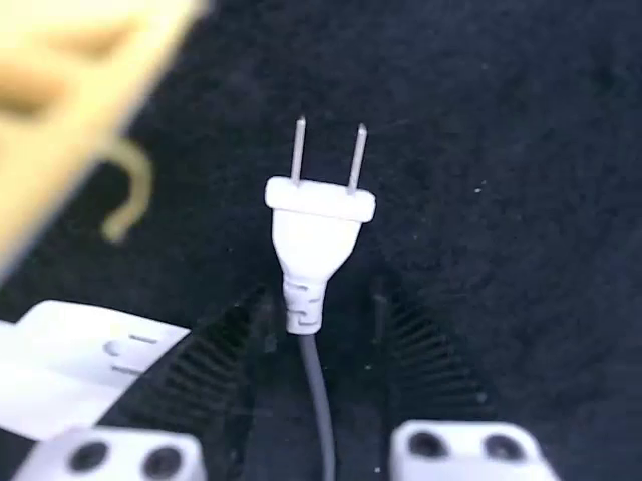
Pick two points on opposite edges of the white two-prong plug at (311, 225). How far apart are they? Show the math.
Physical size ≈ 2.3 cm
Edges: (271, 230), (371, 218)
Size in the image = √((371 - 271)² + (230 - 218)²) = 101 px
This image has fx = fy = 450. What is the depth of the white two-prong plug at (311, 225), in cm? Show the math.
Distance = focal length · physical size / size in the image = 450 · 2.3 / 101 = 10.2 cm
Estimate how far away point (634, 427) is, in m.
0.131
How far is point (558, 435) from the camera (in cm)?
13.3
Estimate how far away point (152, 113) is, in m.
0.101
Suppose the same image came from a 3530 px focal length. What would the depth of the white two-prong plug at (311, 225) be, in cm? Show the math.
Distance = focal length · physical size / size in the image = 3530 · 2.3 / 101 = 80.4 cm
